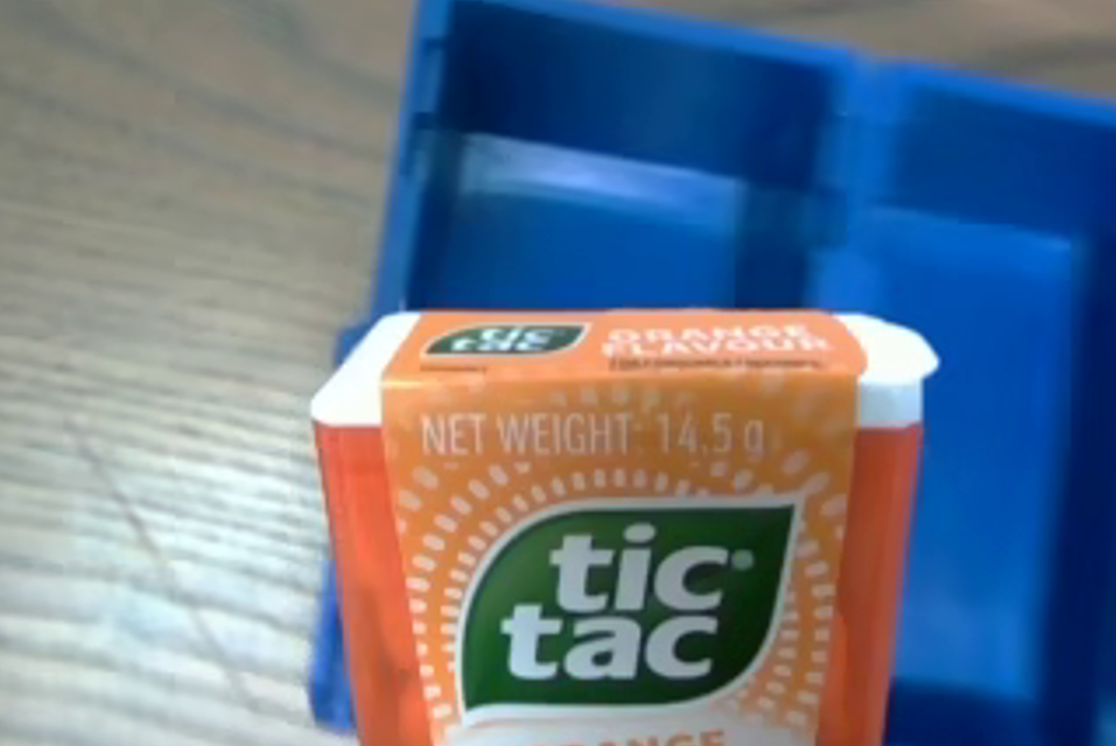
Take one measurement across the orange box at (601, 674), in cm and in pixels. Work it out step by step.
Real span ≈ 3.5 cm
Edge pixels: (351, 674), (886, 674)
Span in pixels = 886 - 351 = 535 px
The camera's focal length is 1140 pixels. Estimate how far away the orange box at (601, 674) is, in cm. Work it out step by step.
Depth = focal length × real span / span in pixels = 1140 × 3.5 / 535 = 7.5 cm
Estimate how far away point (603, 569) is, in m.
0.070
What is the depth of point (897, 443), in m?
0.068
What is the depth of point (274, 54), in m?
0.317
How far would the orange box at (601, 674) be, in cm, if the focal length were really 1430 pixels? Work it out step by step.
Depth = focal length × real span / span in pixels = 1430 × 3.5 / 535 = 9.4 cm
